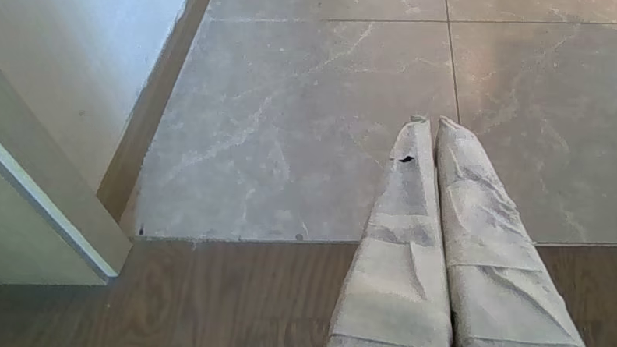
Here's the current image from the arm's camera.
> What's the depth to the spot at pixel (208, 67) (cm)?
Depth: 115.5cm.
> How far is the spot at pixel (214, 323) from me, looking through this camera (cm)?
The spot at pixel (214, 323) sits about 77.6cm away.
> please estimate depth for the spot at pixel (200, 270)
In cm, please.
The spot at pixel (200, 270) sits about 83.7cm away.
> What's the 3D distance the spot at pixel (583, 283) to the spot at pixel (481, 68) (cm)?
Roughly 52.0cm in a straight line.
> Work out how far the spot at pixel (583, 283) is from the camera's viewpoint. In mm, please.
About 738mm.
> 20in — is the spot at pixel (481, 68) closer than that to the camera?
Nope.
